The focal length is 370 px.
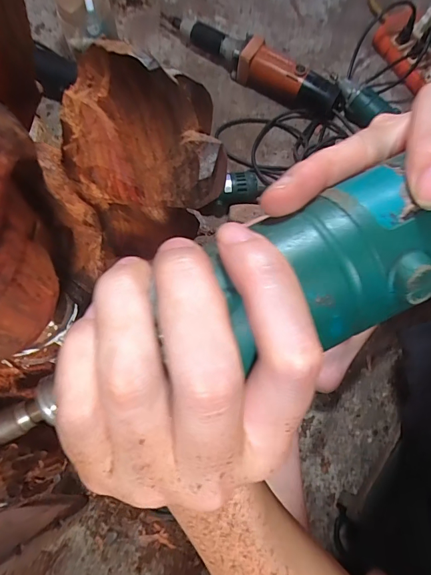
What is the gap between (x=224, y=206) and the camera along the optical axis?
654 millimetres

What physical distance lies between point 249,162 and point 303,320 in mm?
675

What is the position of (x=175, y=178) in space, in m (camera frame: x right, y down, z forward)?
(-0.014, -0.038, 0.130)

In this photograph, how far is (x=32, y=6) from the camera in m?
0.789

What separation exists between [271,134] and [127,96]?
69.1 cm

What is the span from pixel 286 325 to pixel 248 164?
2.202 ft

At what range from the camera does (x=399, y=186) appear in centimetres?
12.2

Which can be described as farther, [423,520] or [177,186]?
[423,520]

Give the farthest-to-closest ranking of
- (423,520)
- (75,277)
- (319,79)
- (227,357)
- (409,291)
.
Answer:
(319,79) → (423,520) → (75,277) → (409,291) → (227,357)

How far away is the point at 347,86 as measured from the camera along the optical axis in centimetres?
69.6

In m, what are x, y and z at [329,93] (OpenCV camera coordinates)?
(0.216, -0.367, 0.705)

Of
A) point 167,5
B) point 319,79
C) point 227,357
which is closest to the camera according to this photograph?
point 227,357

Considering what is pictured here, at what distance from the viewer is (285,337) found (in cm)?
9.8

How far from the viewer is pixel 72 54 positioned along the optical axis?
0.742 metres

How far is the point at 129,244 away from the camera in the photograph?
0.530ft

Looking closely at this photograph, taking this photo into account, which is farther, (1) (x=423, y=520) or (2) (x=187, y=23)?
(2) (x=187, y=23)

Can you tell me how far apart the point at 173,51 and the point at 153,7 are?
0.123 meters

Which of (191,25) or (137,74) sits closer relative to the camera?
(137,74)

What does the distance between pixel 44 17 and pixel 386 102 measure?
2.386 ft

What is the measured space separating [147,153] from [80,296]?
59 millimetres

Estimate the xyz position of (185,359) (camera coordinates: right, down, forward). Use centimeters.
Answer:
(-0.7, 1.8, 9.1)

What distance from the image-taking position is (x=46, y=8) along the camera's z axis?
0.779 m

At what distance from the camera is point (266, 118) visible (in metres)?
0.735
